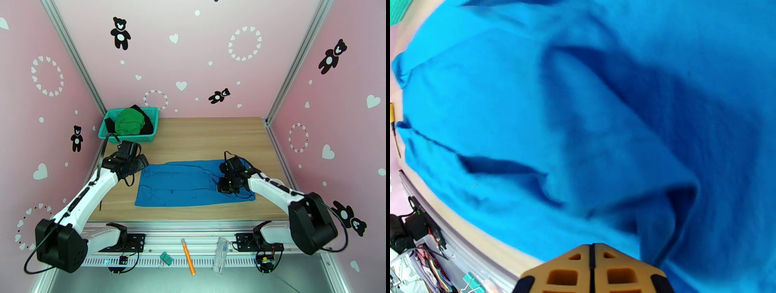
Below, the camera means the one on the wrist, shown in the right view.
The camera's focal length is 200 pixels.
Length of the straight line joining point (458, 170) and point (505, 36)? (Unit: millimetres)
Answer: 136 millimetres
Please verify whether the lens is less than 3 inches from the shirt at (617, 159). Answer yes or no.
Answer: no
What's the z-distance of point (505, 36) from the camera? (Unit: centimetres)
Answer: 10.7 centimetres
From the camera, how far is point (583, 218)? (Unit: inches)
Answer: 4.5 inches
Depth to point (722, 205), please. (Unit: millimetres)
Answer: 83 millimetres
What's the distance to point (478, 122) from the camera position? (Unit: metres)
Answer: 0.139 metres
